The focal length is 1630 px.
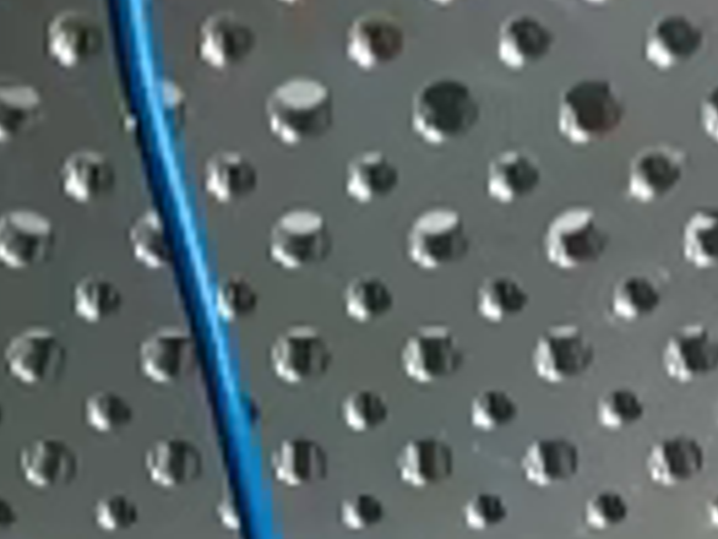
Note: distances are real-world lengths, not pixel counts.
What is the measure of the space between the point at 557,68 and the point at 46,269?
7.9 centimetres

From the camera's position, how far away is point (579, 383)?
25.3cm

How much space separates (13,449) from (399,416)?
0.200 ft

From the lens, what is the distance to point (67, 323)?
0.244m

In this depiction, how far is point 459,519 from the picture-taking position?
10.47 inches

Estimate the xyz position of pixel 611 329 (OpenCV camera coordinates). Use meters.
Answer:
(0.038, 0.009, 0.249)

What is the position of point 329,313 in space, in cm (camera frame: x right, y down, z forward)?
(-0.4, 0.7, 24.5)

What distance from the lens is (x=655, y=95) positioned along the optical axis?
0.754 feet

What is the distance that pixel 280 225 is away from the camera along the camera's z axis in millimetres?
244

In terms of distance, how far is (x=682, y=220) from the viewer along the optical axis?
24.0 cm

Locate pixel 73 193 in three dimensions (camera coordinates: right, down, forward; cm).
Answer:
(-4.1, -1.1, 23.4)

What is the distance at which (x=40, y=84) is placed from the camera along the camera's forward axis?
0.739ft

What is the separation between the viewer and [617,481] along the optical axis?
263 mm

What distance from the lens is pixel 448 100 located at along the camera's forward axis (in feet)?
0.766
